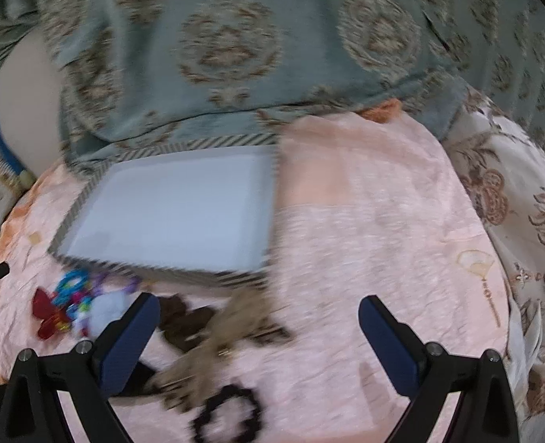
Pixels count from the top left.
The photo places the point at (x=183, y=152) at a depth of 37.2 centimeters.
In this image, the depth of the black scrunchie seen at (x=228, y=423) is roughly 14.2 centimeters.
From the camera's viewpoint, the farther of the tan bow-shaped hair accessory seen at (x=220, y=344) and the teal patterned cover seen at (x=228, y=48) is the teal patterned cover.
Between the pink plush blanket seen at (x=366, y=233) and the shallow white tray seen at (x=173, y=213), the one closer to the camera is the pink plush blanket.
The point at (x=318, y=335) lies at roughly 19.2 centimeters from the camera.
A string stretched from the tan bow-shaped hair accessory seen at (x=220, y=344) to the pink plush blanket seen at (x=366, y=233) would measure 18.7 centimeters.
